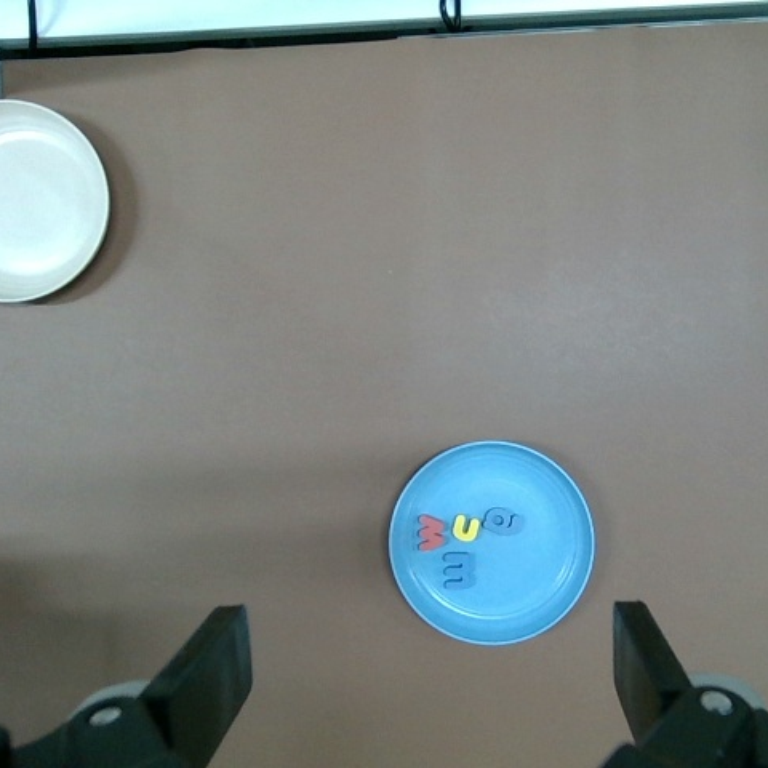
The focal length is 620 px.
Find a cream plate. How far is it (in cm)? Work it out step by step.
Position in the image: (21, 199)
Endpoints: (35, 104), (35, 300)
Size in pixels = 300 - 104 = 196 px
Real size ~ 19.5 cm
Depth = focal length * real size / size in pixels = 620 * 19.5 / 196 = 61.7 cm
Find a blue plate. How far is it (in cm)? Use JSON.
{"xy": [533, 575], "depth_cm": 61.3}
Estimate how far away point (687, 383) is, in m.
0.615
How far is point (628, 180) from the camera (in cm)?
61.7
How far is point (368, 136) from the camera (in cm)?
62.4
